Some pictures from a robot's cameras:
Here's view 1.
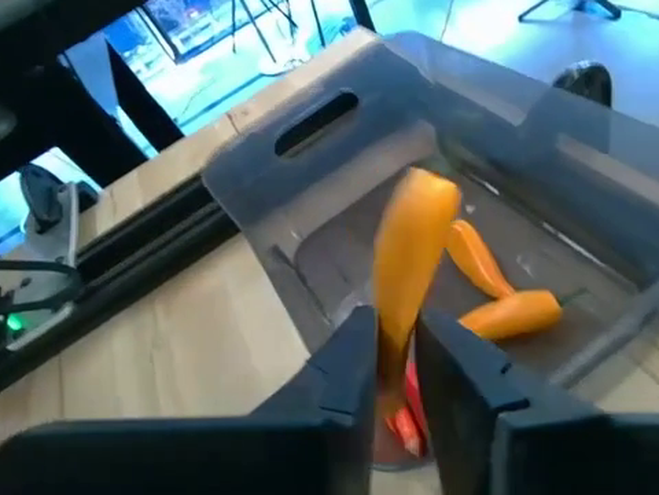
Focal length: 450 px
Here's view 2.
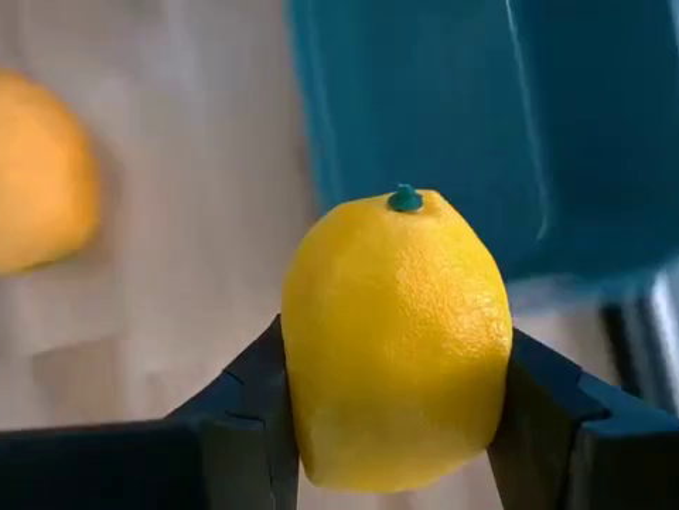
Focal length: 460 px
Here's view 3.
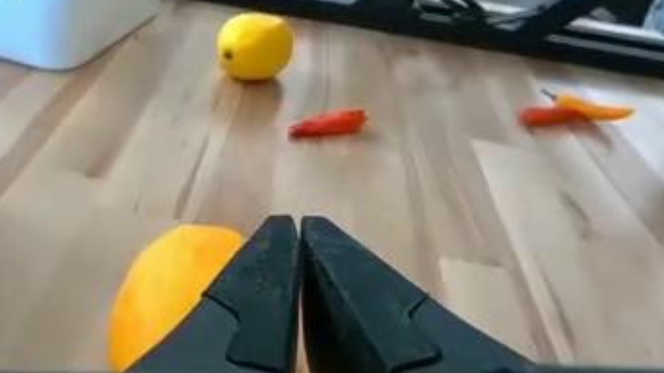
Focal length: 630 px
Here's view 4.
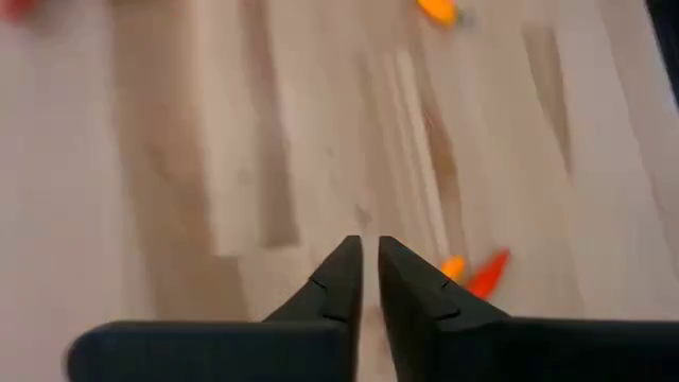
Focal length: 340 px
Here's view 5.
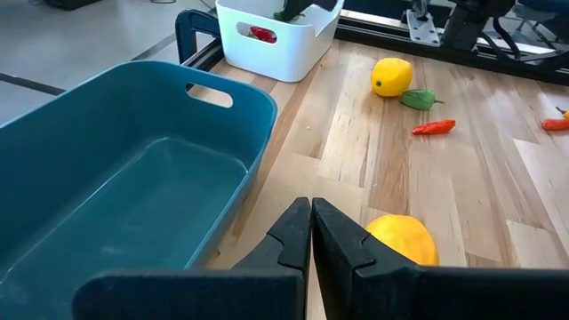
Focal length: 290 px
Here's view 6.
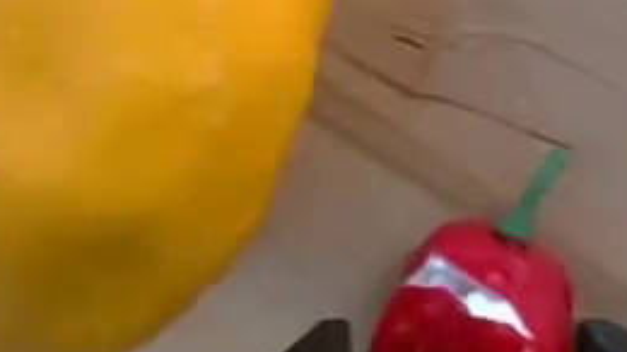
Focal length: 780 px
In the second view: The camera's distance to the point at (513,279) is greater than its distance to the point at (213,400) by 13 centimetres.
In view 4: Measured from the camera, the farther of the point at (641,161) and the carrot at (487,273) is the point at (641,161).
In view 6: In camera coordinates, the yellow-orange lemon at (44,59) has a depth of 7 centimetres.
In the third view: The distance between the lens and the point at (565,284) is 34 centimetres.
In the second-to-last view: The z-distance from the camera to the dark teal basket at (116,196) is 24 centimetres.
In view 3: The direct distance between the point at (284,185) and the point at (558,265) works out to 15 centimetres.
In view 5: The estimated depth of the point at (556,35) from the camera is 290 centimetres.
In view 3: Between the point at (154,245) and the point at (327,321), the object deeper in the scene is the point at (154,245).
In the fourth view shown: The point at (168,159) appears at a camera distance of 18 centimetres.
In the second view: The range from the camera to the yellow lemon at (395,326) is 7 centimetres.
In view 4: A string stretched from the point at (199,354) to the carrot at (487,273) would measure 20 centimetres.
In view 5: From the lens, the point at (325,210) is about 9 centimetres away.
